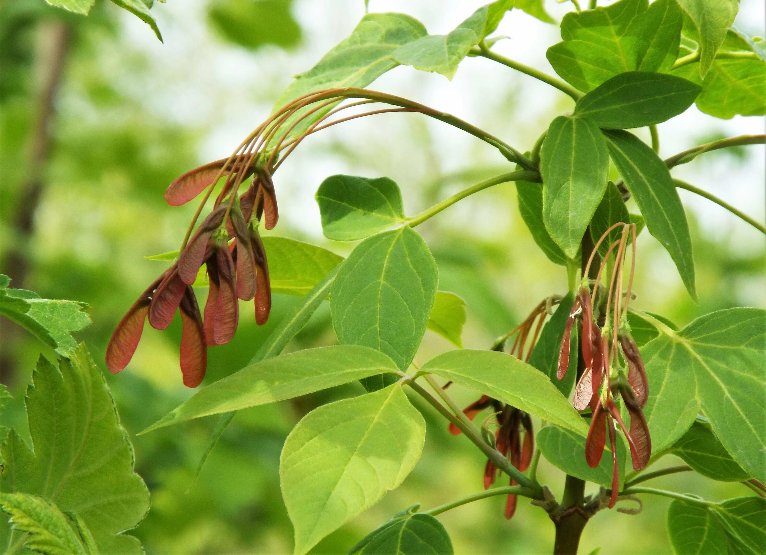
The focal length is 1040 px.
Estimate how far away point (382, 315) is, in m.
0.267
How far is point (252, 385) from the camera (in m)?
0.244
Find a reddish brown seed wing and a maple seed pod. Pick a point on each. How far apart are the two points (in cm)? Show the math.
Reddish brown seed wing: at (225, 299), depth ≈ 26.4 cm
Maple seed pod: at (130, 330), depth ≈ 27.1 cm
Gap across the image ≈ 2.7 cm
Depth gap = 27.1 - 26.4 = 0.7 cm
Distance = √(gap across the image² + depth gap²) = √(2.7² + 0.7²) = 2.8 cm
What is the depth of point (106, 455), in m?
0.260
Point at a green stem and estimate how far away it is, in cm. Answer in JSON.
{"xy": [432, 114], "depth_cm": 28.7}
